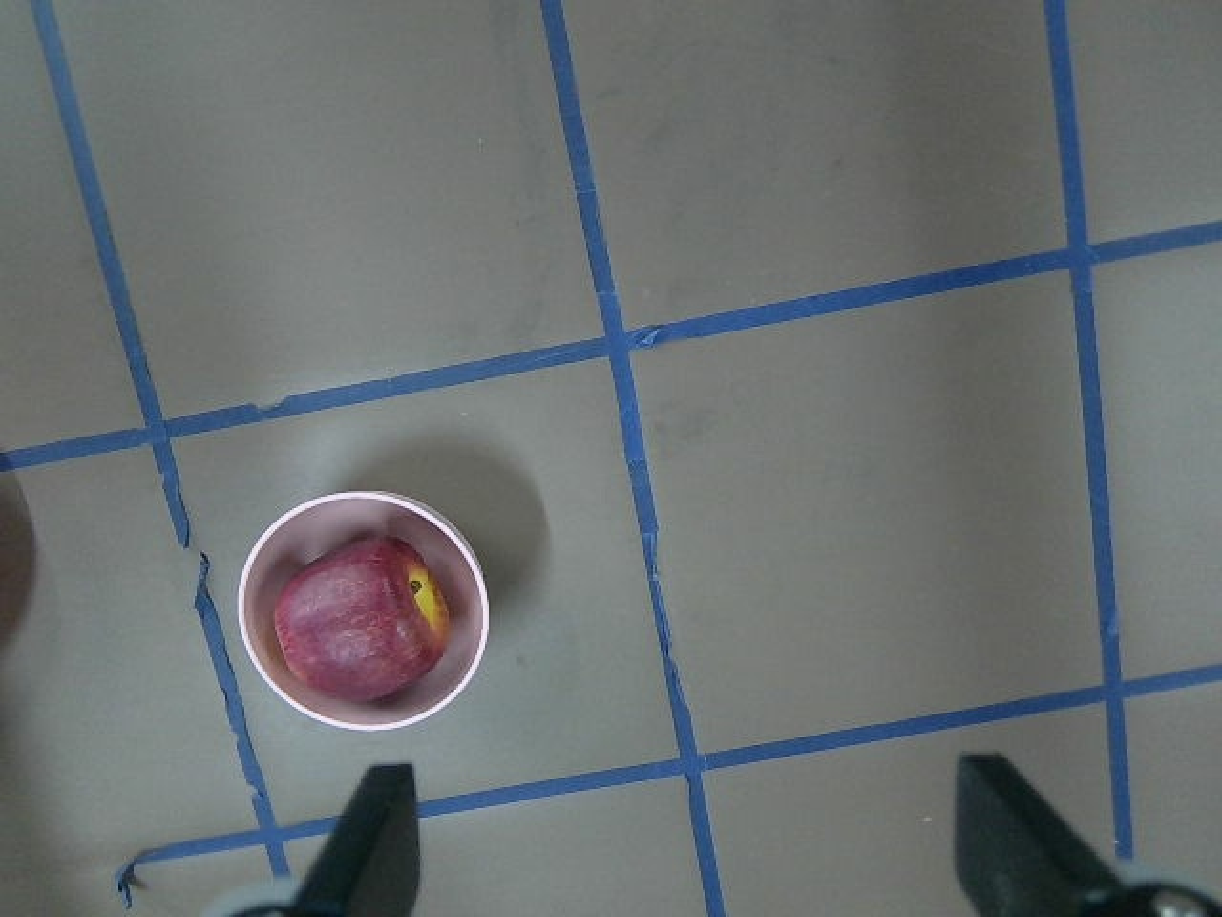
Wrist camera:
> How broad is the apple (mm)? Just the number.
81
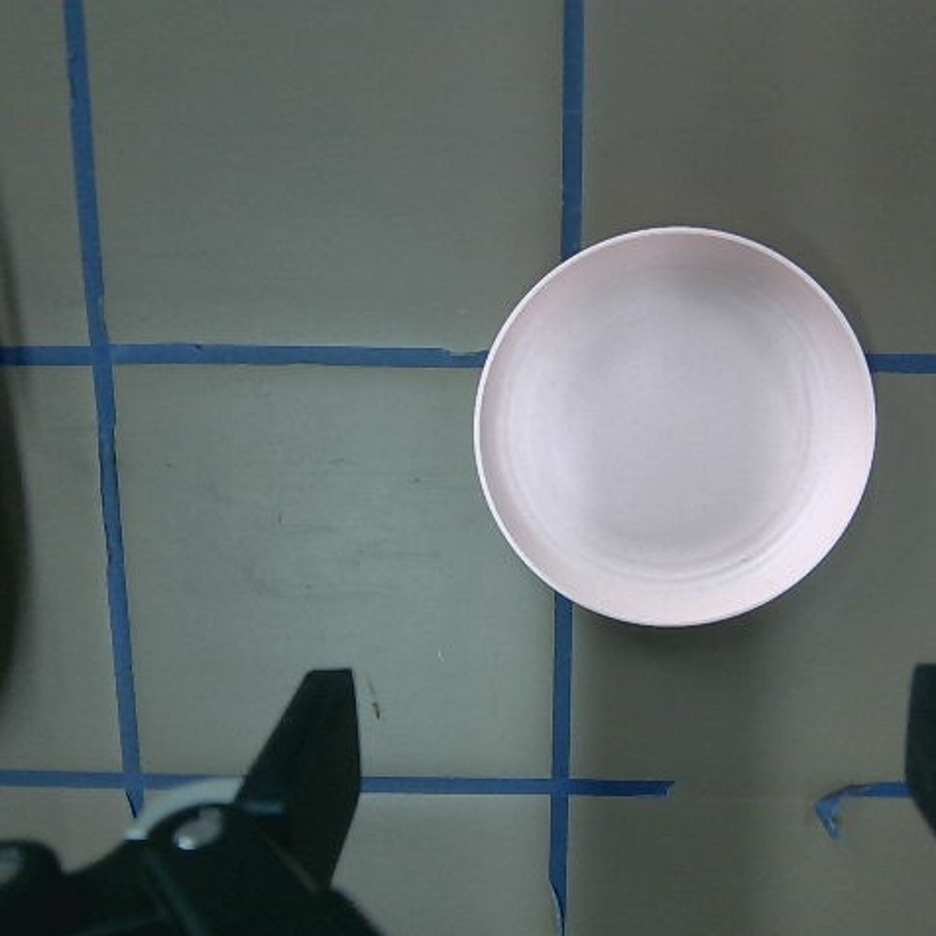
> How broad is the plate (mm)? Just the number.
195
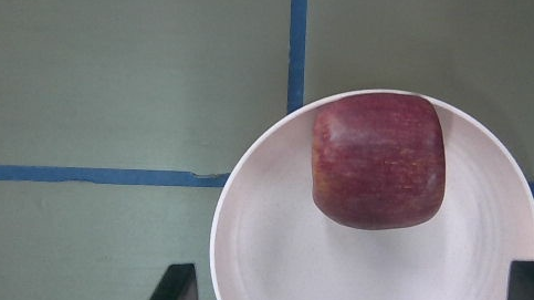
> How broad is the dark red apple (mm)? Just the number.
64
